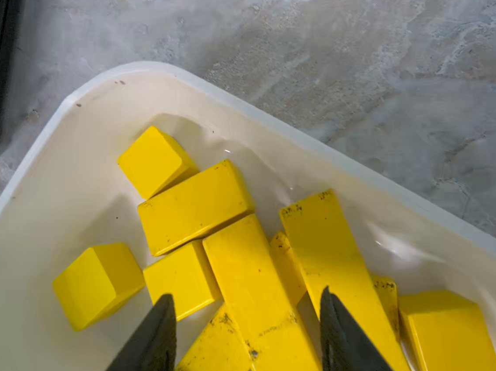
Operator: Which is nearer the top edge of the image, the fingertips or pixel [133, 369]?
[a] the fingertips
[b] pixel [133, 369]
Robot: a
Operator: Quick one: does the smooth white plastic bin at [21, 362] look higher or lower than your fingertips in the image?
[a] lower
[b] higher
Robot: a
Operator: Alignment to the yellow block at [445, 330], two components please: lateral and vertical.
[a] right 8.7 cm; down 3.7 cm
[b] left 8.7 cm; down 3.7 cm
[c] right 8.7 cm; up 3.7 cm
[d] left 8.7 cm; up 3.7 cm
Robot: a
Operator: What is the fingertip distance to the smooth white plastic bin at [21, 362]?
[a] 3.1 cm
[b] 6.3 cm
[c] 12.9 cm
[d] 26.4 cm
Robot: c
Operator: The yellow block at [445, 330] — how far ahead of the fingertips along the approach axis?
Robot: 1.8 cm
